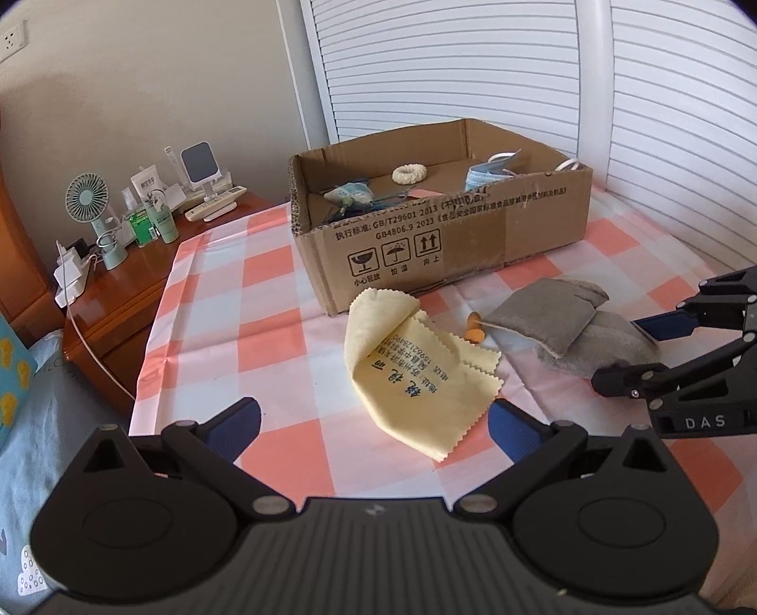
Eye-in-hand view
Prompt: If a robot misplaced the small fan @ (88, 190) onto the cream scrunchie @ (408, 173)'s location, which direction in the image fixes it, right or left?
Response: left

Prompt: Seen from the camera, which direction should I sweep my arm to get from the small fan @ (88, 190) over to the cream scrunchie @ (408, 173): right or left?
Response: right

